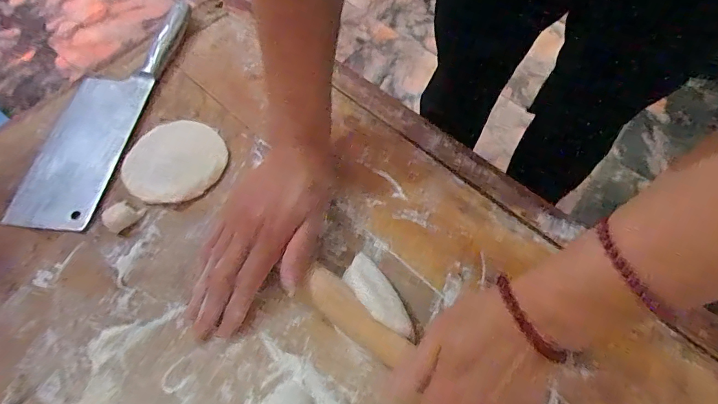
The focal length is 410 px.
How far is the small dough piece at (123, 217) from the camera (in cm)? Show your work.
Opposite edges: (109, 232), (143, 207)
Actual span ~ 4.0 cm
Span in pixels = sqrt((143 - 109)**2 + (232 - 207)**2) = 42 px
Distance from the camera = focal length * actual span / span in pixels = 410 * 4.0 / 42 = 39.0 cm
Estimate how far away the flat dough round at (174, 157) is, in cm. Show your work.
Opposite edges: (121, 162), (228, 162)
Actual span ~ 10.9 cm
Span in pixels = 228 - 121 = 107 px
Distance from the camera = focal length * actual span / span in pixels = 410 * 10.9 / 107 = 41.8 cm
